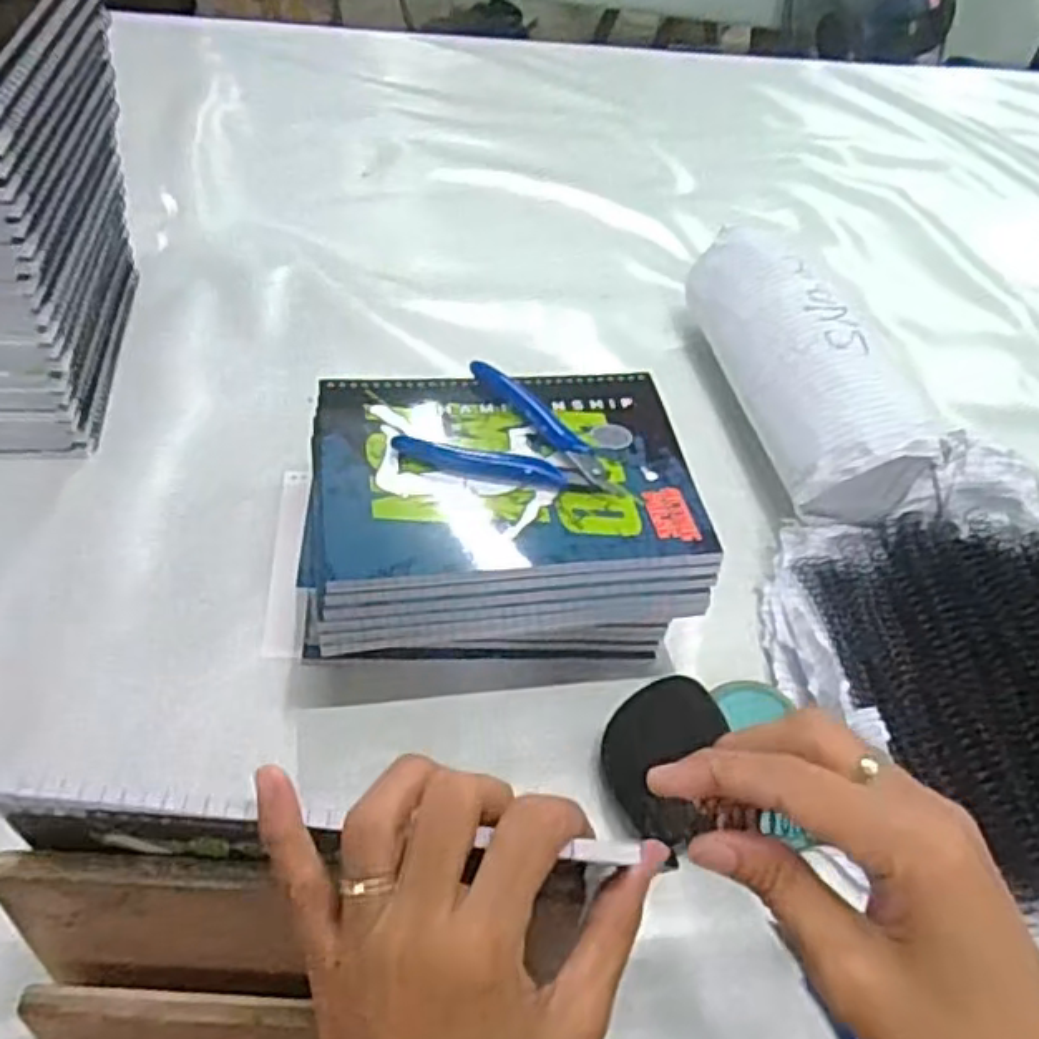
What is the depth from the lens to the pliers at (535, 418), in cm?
51.8
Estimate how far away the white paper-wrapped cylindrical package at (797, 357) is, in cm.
67.2
